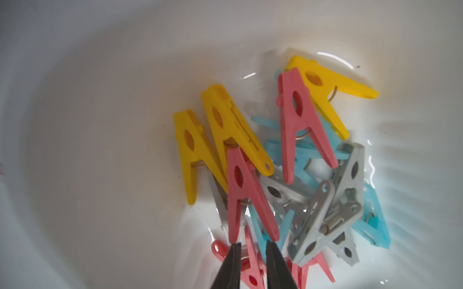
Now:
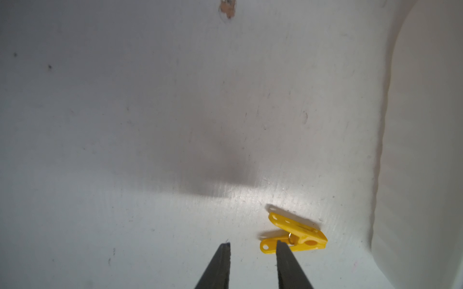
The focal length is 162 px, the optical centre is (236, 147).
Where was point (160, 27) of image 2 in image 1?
out of view
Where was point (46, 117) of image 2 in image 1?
out of view
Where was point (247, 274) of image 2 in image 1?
out of view
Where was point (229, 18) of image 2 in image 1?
out of view
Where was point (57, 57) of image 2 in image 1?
out of view
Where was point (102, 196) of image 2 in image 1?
out of view
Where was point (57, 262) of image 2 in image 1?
out of view
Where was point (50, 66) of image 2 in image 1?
out of view
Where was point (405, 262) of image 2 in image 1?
out of view
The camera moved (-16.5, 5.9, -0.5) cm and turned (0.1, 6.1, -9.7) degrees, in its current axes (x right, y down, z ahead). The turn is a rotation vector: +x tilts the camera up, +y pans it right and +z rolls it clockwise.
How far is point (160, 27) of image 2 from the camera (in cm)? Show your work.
Same point in image 1: out of view, so can't triangulate
Estimated depth ≈ 9.0 cm
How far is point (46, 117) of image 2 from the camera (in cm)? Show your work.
Same point in image 1: out of view, so can't triangulate
Estimated depth ≈ 9.5 cm
